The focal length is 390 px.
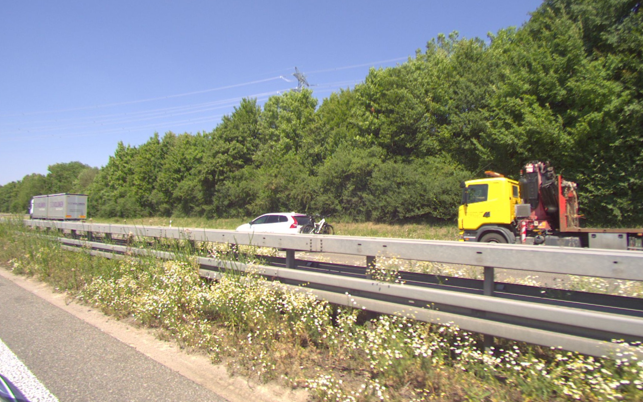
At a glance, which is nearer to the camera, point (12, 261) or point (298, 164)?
point (12, 261)

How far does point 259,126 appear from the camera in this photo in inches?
1999

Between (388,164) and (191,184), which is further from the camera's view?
(191,184)

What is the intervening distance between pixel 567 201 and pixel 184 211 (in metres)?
46.8

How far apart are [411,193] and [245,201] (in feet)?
67.4

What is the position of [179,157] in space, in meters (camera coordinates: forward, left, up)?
(53.05, 19.51, 5.86)

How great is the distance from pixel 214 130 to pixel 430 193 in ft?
113

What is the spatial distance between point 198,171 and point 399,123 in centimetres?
2613

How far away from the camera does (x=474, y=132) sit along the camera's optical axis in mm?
30898

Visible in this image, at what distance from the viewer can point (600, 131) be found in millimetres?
20672

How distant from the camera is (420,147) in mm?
30861

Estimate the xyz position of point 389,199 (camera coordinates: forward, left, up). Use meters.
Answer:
(29.43, -5.19, 0.08)

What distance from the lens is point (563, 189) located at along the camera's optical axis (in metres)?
13.1

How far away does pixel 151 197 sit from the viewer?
5677 cm

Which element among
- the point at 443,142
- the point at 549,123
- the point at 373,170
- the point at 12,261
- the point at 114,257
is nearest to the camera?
the point at 114,257

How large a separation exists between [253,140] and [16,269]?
42.4 m

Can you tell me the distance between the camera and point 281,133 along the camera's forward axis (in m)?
44.3

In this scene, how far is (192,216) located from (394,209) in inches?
1209

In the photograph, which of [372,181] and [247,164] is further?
[247,164]

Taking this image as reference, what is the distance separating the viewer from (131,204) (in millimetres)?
60833

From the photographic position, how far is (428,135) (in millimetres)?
34869

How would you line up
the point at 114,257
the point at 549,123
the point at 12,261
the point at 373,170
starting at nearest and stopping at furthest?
the point at 114,257
the point at 12,261
the point at 549,123
the point at 373,170

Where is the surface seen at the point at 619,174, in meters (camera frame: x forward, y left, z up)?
(12.19, -9.32, 0.80)
